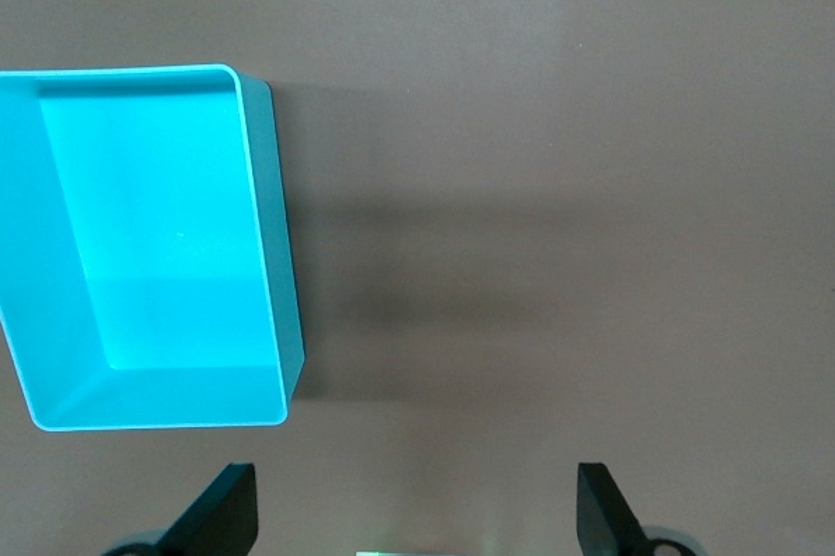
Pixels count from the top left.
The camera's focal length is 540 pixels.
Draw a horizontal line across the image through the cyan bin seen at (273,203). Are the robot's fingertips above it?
No.

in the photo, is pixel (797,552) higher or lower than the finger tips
Pixel (797,552) is lower in the photo.

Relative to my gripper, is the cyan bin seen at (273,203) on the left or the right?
My answer: left.

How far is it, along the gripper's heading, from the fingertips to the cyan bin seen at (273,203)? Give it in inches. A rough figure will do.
14 in along the approach axis.

